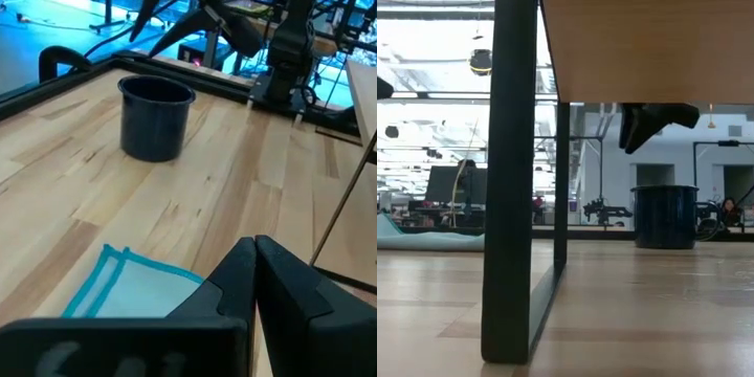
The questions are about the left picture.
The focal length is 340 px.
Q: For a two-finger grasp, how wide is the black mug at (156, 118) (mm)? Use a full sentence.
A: The black mug at (156, 118) measures 85 millimetres across.
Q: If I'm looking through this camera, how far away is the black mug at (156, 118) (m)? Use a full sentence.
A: In this image, the depth of the black mug at (156, 118) is roughly 0.427 metres.
